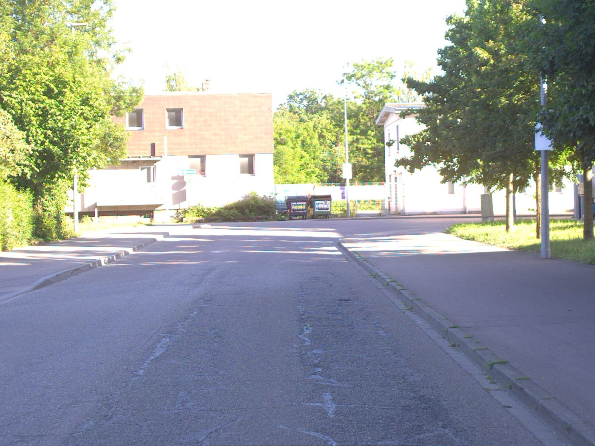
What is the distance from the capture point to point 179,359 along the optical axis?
12373 mm

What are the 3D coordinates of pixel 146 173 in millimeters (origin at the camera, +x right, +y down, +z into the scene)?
(-8908, -2899, 75262)

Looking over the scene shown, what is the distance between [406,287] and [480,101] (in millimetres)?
10724

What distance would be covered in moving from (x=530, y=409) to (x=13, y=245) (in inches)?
1183

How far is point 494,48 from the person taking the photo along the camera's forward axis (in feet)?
111

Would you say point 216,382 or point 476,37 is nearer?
point 216,382

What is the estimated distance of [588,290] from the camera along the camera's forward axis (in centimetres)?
1879

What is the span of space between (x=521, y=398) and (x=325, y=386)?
64.2 inches

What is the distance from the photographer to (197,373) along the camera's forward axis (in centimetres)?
1141

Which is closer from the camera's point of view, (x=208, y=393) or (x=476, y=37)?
(x=208, y=393)

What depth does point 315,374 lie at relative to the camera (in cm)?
1142

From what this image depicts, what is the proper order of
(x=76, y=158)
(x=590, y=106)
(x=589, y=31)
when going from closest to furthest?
1. (x=589, y=31)
2. (x=590, y=106)
3. (x=76, y=158)

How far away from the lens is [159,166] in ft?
248

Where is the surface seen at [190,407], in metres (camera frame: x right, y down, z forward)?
(-0.81, 1.38, 9.58)

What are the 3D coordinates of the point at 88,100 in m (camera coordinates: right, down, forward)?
(-7.21, -4.19, 43.96)

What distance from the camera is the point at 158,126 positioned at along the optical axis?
247 ft

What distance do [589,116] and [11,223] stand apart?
21375 mm

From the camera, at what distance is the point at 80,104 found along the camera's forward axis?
43.8 metres

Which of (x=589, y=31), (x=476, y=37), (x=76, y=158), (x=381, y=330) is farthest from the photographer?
(x=76, y=158)

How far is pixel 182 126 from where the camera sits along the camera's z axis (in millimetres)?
75838

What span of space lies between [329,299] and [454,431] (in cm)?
1129

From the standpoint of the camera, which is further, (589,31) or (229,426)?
(589,31)

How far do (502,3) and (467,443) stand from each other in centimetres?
2787
